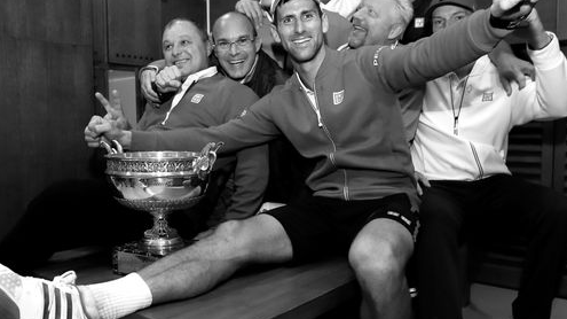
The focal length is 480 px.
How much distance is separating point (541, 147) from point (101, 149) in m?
2.12

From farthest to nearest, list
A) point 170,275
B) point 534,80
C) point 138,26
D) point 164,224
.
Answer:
point 138,26 > point 534,80 > point 164,224 > point 170,275

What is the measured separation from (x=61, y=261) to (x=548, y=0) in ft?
7.71

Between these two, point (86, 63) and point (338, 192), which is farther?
point (86, 63)

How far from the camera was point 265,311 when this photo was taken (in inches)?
45.9

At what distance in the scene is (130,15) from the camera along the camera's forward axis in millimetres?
3650

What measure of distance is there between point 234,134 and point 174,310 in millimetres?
745

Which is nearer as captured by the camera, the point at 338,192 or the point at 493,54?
the point at 338,192

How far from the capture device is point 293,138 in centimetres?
172

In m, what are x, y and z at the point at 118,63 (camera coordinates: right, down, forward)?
(-1.23, -0.71, 3.60)

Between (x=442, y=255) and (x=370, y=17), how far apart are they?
3.32 feet

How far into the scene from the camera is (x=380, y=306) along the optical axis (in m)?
1.33

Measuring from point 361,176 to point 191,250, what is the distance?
615 mm

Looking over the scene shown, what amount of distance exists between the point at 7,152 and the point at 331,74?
142 cm

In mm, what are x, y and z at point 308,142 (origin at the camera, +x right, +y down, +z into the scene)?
(89, -59, 1697)

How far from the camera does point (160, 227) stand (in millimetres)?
1554

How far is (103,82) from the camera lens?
3.52 m

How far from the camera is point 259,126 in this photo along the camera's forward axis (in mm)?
1777

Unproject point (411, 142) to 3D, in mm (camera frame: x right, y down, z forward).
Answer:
(541, -71, 2030)

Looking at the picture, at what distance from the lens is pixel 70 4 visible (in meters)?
2.25

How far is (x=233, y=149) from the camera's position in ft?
5.88

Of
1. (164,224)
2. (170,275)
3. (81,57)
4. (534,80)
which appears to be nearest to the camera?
(170,275)
